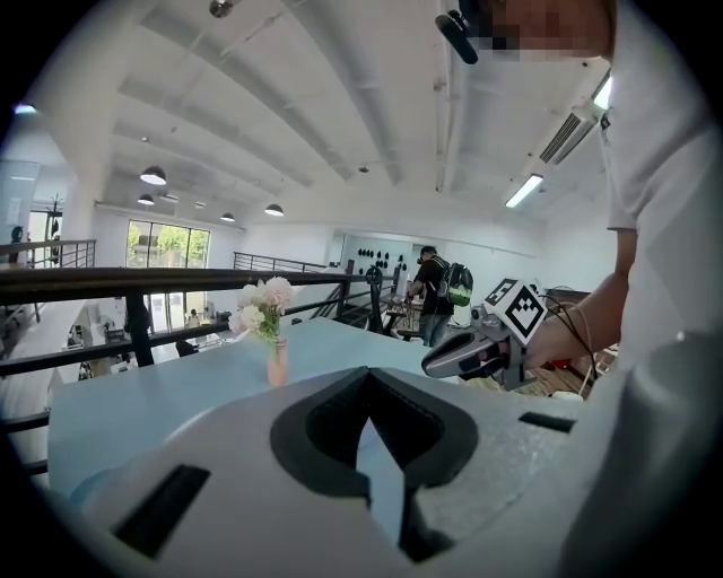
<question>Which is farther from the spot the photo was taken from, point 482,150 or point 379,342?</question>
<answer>In terms of distance to the camera, between point 482,150 and point 379,342 the larger belongs to point 482,150.</answer>
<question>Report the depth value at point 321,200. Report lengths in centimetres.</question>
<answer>Looking through the camera, point 321,200 is about 486 centimetres away.</answer>
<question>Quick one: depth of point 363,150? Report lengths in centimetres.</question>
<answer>Looking through the camera, point 363,150 is about 325 centimetres away.</answer>
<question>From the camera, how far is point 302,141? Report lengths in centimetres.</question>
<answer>From the lens, point 302,141 is about 300 centimetres away.</answer>
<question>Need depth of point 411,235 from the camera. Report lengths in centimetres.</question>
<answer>The distance from the camera to point 411,235 comes out to 423 centimetres.</answer>
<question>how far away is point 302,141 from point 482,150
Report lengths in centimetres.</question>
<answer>The vector from point 482,150 to point 302,141 has a length of 366 centimetres.</answer>
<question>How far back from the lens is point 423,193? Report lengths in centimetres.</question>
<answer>Point 423,193 sits 407 centimetres from the camera.</answer>
